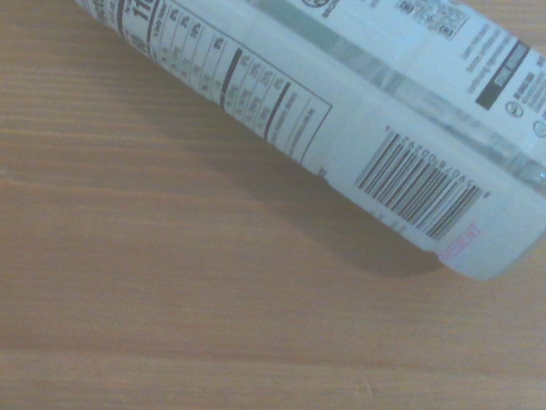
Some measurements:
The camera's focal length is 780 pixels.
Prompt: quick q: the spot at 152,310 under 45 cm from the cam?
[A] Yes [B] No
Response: [A]

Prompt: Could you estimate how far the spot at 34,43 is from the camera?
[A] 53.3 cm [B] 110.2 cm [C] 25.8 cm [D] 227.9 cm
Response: [C]

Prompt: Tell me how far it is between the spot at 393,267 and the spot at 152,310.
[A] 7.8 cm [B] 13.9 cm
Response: [A]

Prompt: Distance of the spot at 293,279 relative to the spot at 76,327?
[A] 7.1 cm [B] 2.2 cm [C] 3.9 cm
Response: [A]

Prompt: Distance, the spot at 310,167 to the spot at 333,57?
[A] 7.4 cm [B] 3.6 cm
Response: [B]

